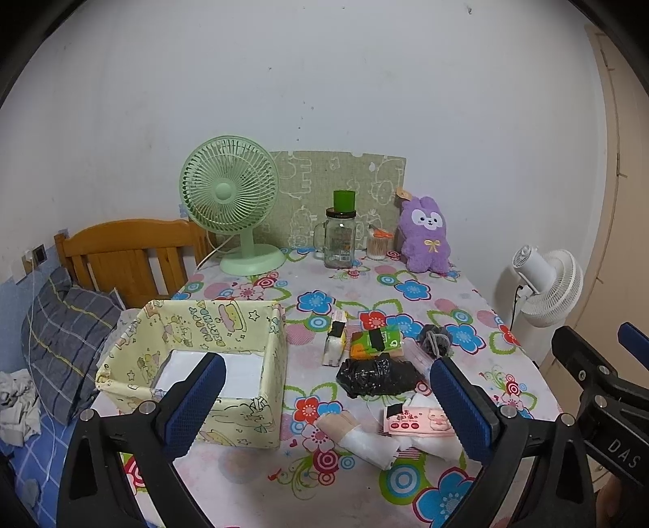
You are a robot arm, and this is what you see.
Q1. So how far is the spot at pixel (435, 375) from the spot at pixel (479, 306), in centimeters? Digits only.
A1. 46.6

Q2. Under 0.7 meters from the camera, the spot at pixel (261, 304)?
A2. yes

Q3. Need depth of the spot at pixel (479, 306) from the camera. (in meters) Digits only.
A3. 0.473

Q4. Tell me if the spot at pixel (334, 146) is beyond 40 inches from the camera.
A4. no

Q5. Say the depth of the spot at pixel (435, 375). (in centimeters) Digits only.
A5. 10.2

